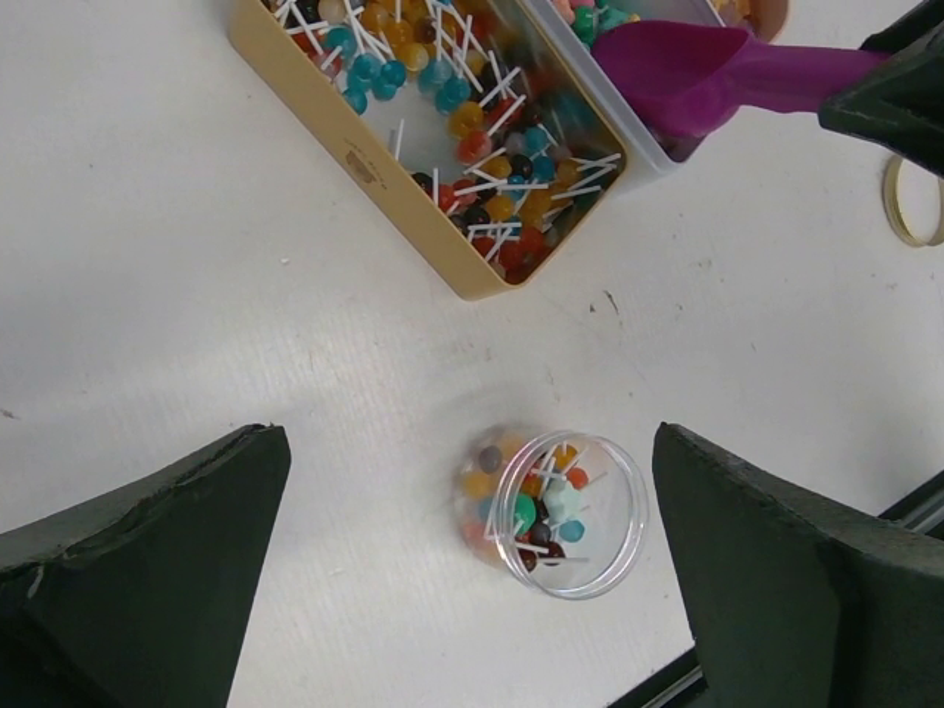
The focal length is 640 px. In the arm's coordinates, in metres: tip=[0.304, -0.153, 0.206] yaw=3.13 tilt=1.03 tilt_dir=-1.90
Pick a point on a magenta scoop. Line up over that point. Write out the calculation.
Magenta scoop: at (691, 73)
Going straight down, the gripper lands at: (292, 422)
Offset right in the image ≈ 0.169 m
Offset up in the image ≈ 0.174 m
Image right, in the arm's axes = (cos(yaw), sin(yaw)) = (cos(3.13), sin(3.13)) = (-1.000, 0.012)
Image up, in the arm's axes = (-sin(yaw), cos(yaw)) = (-0.012, -1.000)
Move = offset right × image right + offset up × image up = 0.169 × (-1.000, 0.012) + 0.174 × (-0.012, -1.000) = (-0.171, -0.172) m
Goal = tip + move = (0.304, -0.153) + (-0.171, -0.172) = (0.133, -0.325) m
Distance to move = √((-0.171)² + (-0.172)²) = 0.243 m
Lined up before the move (within 0.02 m)? 0.243 ≥ 0.02, so no
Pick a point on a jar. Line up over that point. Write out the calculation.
Jar: at (552, 500)
Going straight down, the gripper lands at: (292, 422)
Offset right in the image ≈ 0.130 m
Offset up in the image ≈ -0.041 m
Image right, in the arm's axes = (cos(yaw), sin(yaw)) = (cos(3.13), sin(3.13)) = (-1.000, 0.012)
Image up, in the arm's axes = (-sin(yaw), cos(yaw)) = (-0.012, -1.000)
Move = offset right × image right + offset up × image up = 0.130 × (-1.000, 0.012) + (-0.041) × (-0.012, -1.000) = (-0.130, 0.043) m
Goal = tip + move = (0.304, -0.153) + (-0.130, 0.043) = (0.174, -0.110) m
Distance to move = √((-0.130)² + 0.043²) = 0.137 m
Lined up before the move (within 0.02 m)? 0.137 ≥ 0.02, so no
